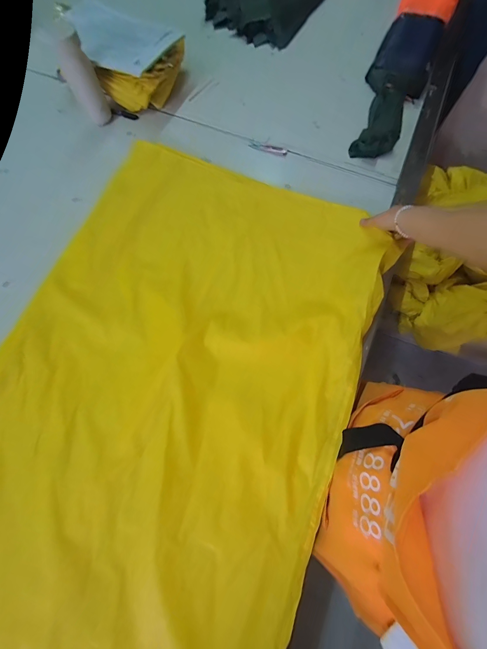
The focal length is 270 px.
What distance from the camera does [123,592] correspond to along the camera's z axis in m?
0.38

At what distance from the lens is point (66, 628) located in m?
0.37

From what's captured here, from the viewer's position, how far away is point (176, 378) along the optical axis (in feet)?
1.59

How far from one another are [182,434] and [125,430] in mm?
100

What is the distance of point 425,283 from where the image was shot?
95.6 cm

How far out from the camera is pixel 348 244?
1.870 ft

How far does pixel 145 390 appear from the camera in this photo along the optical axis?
0.48 meters

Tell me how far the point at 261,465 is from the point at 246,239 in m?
0.46

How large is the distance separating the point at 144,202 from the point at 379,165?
57.3cm

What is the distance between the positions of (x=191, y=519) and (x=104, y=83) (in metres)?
0.97

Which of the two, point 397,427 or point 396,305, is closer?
point 397,427

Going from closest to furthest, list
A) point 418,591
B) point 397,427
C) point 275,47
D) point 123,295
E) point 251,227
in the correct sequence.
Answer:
1. point 418,591
2. point 397,427
3. point 123,295
4. point 251,227
5. point 275,47

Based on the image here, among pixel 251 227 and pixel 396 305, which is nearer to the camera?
pixel 251 227

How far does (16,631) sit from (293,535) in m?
0.41

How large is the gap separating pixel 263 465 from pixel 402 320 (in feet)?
2.90

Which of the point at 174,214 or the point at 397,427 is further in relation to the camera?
the point at 174,214

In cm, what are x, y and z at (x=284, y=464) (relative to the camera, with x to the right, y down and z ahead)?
(6.8, 23.4, 45.0)

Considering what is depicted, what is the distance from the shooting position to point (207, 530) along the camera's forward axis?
41.0cm

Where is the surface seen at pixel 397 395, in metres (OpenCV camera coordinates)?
(0.240, 0.111, 0.421)

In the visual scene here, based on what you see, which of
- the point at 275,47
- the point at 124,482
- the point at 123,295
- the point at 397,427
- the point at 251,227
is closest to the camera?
the point at 397,427

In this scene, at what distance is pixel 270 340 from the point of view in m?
0.51

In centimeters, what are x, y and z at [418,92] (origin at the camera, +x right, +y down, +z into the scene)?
(48.4, -64.0, 74.5)

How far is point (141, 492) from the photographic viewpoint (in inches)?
16.78
